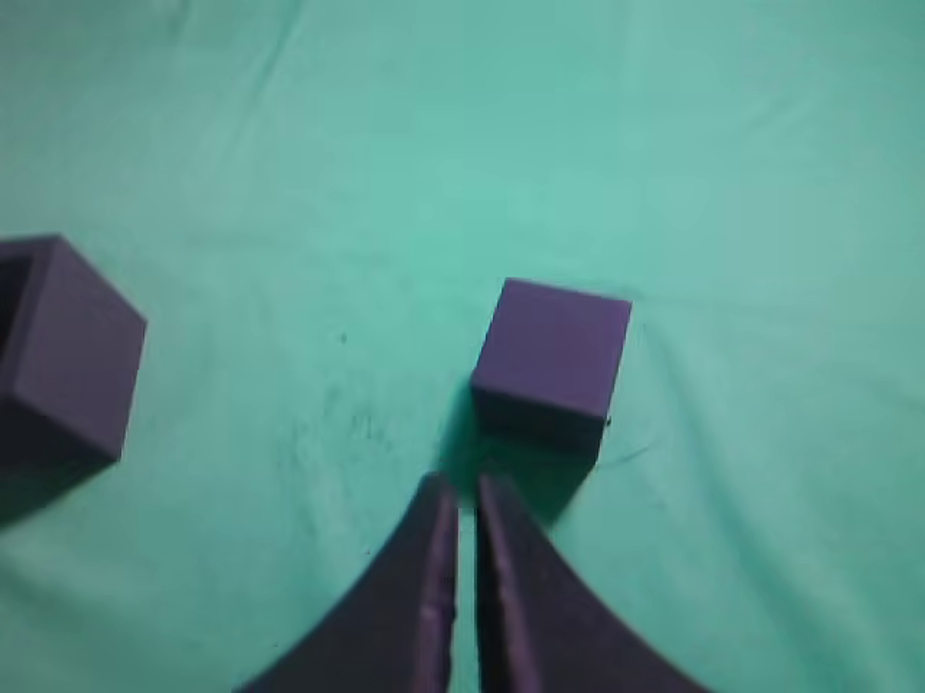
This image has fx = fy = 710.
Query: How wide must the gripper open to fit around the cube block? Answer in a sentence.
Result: The cube block has a width of 5.4 cm.
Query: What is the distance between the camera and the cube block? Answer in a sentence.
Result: The camera is separated from the cube block by 28.2 cm.
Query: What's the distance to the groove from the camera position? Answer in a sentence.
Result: In camera coordinates, the groove has a depth of 28.8 cm.
